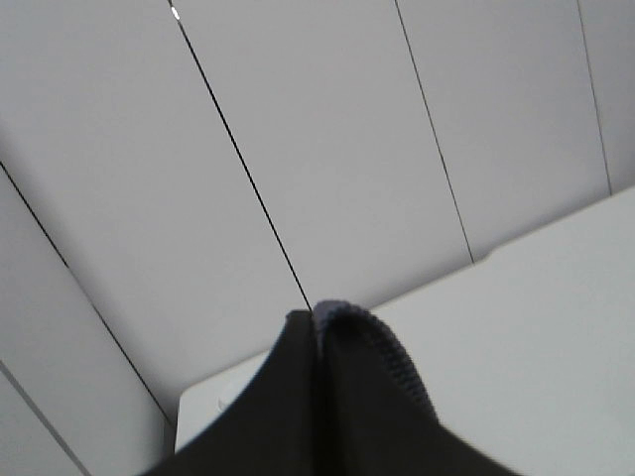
Operator: distance camera the towel at column 388, row 397
(Unit: cm)
Robot: That's 7.9 centimetres.
Operator: distance camera the spot at column 91, row 236
(Unit: cm)
Robot: That's 96.4 centimetres.
Operator: distance camera the spot at column 71, row 50
(Unit: cm)
Robot: That's 84.9 centimetres.
Operator: distance camera the spot at column 319, row 186
(Unit: cm)
Robot: That's 103.3 centimetres.
Operator: distance camera the spot at column 17, row 115
(Unit: cm)
Robot: That's 86.3 centimetres.
Operator: distance camera the spot at column 451, row 422
(Unit: cm)
Robot: That's 75.6 centimetres.
